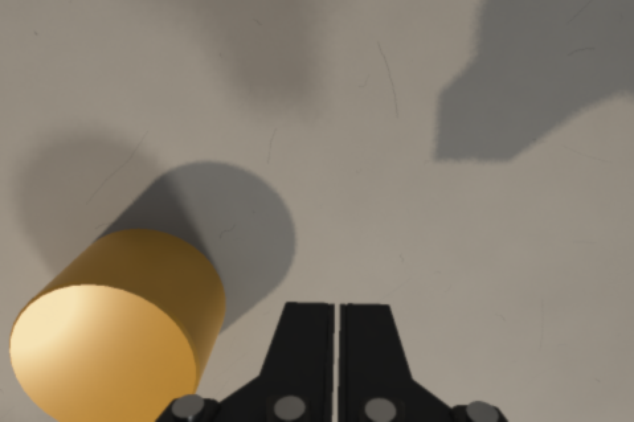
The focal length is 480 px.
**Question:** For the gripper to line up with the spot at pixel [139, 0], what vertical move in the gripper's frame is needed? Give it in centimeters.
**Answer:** 7.3 cm up

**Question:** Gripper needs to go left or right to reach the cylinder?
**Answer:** left

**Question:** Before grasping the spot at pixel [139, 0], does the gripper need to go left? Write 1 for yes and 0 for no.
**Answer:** 1

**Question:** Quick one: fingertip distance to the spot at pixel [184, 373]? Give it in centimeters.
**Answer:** 5.3 cm

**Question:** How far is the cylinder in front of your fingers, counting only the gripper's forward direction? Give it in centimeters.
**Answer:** 1.9 cm

